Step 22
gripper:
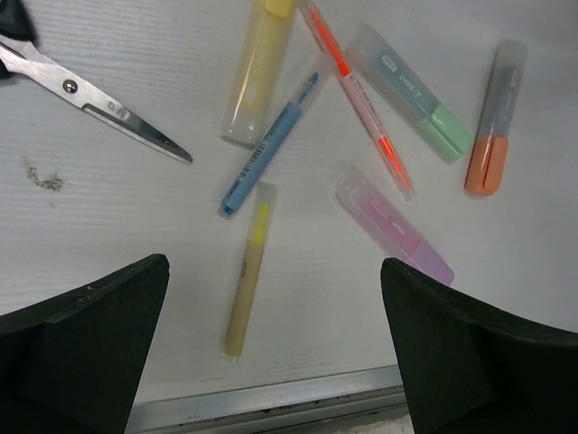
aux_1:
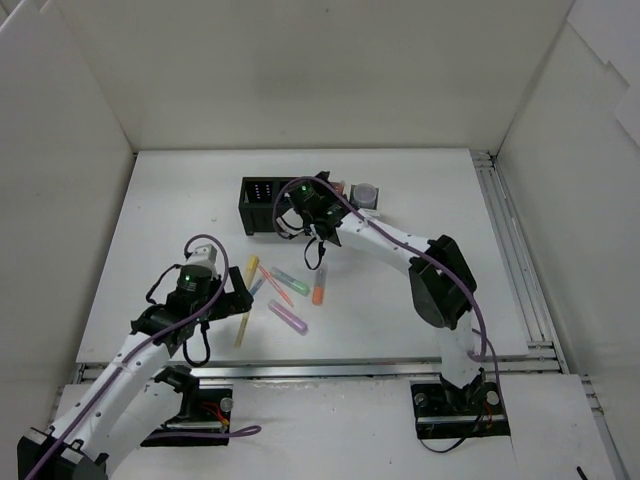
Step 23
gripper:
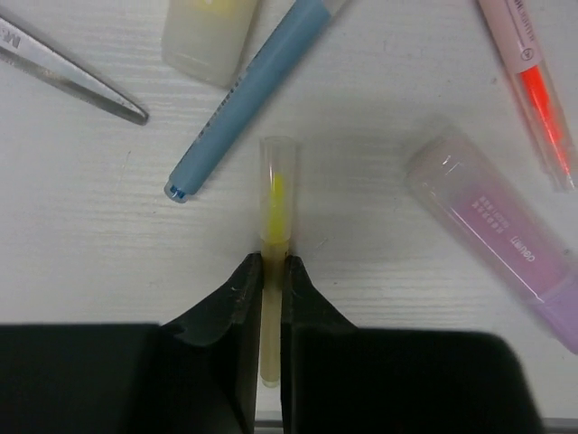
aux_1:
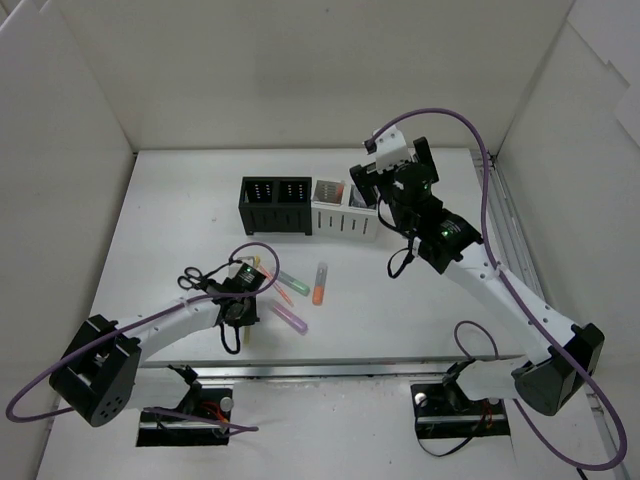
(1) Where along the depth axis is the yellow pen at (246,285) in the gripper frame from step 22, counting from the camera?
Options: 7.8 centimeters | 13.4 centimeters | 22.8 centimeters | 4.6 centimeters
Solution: 22.8 centimeters
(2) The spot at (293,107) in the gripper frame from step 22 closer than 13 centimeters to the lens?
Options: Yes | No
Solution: No
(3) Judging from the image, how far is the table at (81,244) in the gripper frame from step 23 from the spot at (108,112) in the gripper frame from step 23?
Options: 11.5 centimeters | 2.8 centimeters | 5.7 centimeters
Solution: 5.7 centimeters
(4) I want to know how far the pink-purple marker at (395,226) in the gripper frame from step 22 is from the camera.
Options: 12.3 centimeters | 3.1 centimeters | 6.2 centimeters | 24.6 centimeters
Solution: 24.6 centimeters
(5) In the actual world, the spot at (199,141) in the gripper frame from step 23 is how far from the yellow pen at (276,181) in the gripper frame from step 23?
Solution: 3.1 centimeters
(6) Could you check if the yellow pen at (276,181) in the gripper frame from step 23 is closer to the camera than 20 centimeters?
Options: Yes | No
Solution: Yes
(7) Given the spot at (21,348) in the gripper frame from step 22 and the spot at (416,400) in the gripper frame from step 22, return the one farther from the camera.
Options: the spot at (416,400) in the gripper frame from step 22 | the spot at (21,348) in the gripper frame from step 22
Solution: the spot at (416,400) in the gripper frame from step 22
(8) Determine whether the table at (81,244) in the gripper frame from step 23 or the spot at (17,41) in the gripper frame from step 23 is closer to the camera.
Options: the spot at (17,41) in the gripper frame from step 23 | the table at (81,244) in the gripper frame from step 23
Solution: the spot at (17,41) in the gripper frame from step 23
